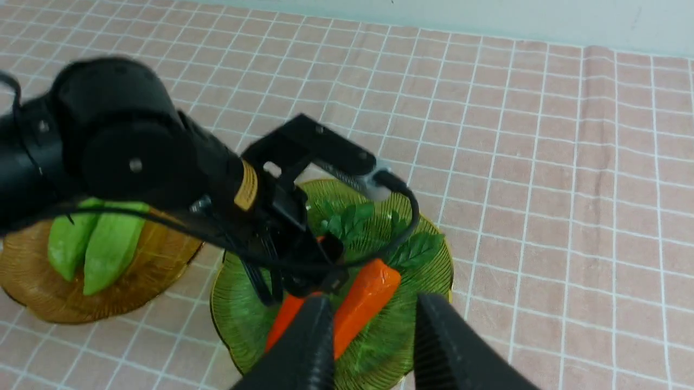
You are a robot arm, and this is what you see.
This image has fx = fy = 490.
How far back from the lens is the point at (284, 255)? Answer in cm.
roughly 36.3 cm

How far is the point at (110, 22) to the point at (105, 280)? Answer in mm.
roughly 537 mm

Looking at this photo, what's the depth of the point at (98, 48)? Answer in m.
roughly 0.819 m

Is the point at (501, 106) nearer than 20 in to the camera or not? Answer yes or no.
no

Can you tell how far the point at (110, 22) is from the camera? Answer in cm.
roughly 86.0 cm

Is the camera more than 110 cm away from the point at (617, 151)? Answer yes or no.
no

